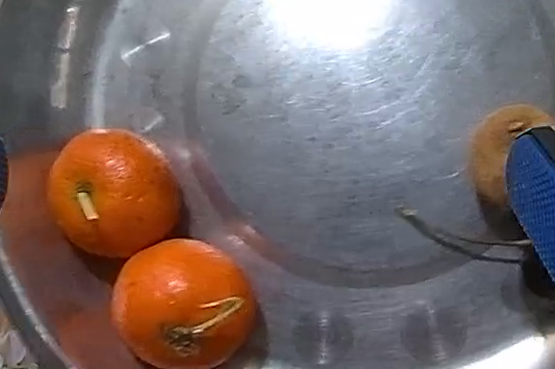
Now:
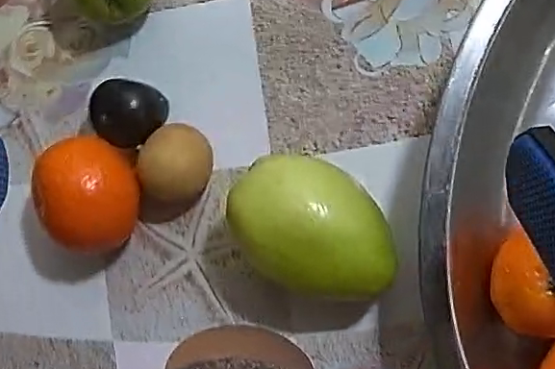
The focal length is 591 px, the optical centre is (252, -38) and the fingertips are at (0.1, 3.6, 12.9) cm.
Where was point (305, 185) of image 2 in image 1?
out of view
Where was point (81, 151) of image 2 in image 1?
out of view
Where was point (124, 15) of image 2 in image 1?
out of view
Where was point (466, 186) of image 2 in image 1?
[0, 103]
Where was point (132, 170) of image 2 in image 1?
out of view
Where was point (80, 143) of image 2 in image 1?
out of view
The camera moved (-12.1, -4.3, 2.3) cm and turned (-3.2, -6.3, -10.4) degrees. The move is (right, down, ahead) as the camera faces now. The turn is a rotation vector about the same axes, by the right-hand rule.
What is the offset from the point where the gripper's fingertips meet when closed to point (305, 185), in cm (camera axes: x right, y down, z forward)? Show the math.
In image 1: out of view, so can't triangulate
Depth ≈ 15.5 cm
Right of the camera ≈ 1.5 cm
Down from the camera ≈ 6.2 cm
From the fingertips = (right, down, depth) - fingertips = (1.5, 6.2, 15.5) - (0.1, 3.6, 12.9) = (1.4, 2.6, 2.6) cm
Between the fingers? no
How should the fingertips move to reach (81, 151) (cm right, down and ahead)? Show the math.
In image 1: out of view, so can't triangulate
Depth ≈ 17.6 cm
Right of the camera ≈ -5.5 cm
Down from the camera ≈ 6.0 cm
From the fingertips = (right, down, depth) - fingertips = (-5.5, 6.0, 17.6) - (0.1, 3.6, 12.9) = (-5.6, 2.4, 4.7) cm
Between the fingers? no
